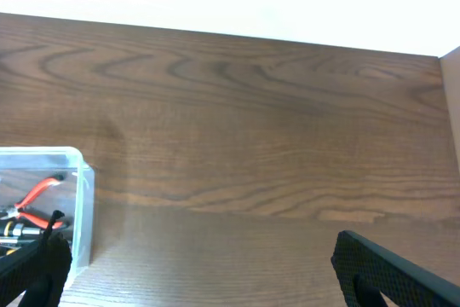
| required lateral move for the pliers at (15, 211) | left |
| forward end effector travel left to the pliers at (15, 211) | 11 in |
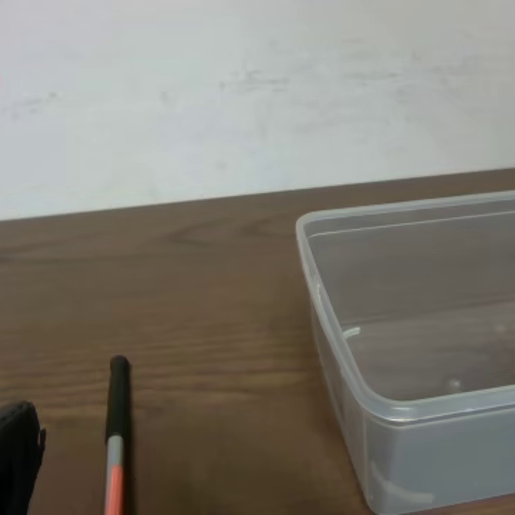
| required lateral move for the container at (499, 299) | right |
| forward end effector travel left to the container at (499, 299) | 11 in |
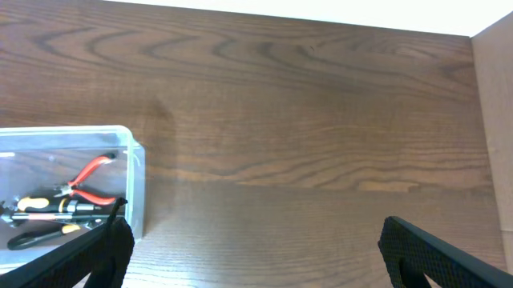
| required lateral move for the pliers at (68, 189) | left |
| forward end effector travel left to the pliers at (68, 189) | 11 in |
